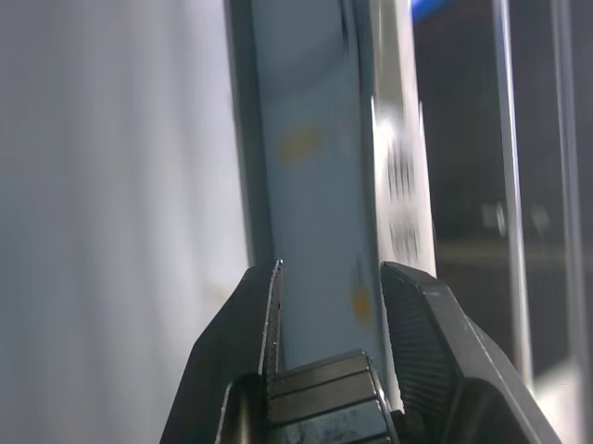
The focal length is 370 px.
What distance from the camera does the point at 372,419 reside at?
68 millimetres

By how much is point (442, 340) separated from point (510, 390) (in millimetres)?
13

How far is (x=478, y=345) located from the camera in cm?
6.6

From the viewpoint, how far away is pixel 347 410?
6.9cm

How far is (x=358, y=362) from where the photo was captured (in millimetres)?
78

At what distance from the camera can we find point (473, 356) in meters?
0.064

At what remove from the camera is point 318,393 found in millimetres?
73

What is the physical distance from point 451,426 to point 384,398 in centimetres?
1.3

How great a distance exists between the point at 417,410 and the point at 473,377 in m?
0.020

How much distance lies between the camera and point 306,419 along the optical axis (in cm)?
6.9

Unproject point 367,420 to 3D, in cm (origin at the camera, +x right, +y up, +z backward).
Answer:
(1.3, -3.6, -6.7)

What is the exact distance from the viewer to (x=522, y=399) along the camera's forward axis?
0.060 meters

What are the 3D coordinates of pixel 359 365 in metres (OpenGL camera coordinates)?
(0.014, -0.030, -0.078)

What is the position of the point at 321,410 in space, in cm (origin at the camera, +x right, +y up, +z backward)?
(0.5, -3.5, -7.0)

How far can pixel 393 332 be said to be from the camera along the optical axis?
0.301 ft
